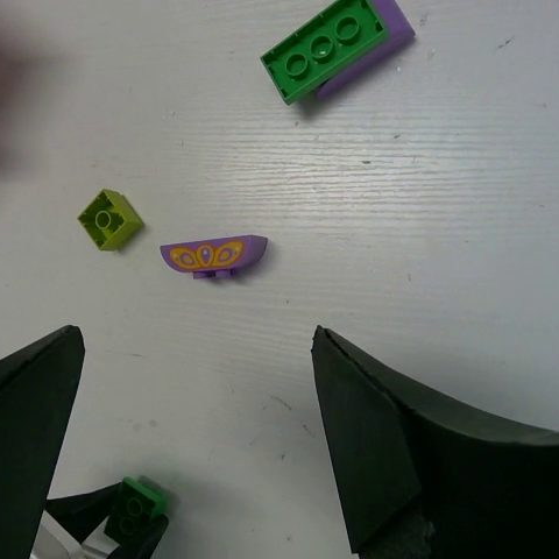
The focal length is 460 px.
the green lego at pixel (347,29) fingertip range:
20.6 centimetres
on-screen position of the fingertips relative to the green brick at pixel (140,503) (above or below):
above
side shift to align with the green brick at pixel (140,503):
left: 4.9 centimetres
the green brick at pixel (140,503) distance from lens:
32.6 centimetres
